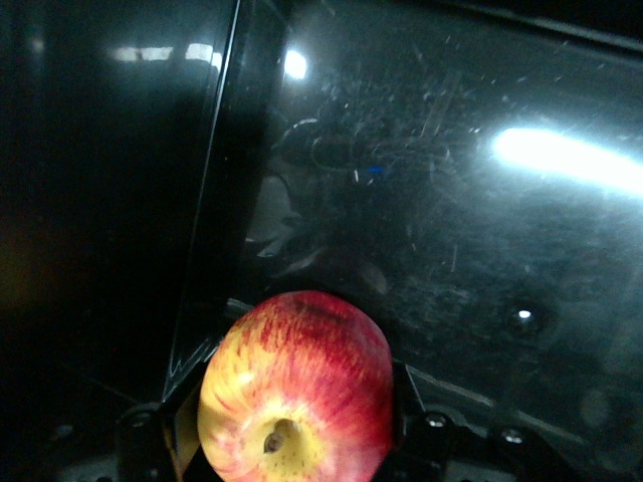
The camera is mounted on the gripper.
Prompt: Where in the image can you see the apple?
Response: 297,392

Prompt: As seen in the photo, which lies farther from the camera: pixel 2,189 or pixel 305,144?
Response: pixel 305,144

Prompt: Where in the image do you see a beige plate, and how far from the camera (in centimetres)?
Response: No beige plate visible.

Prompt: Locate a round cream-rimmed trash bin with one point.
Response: Not in view.

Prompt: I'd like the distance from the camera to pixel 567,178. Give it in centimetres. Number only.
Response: 14.5

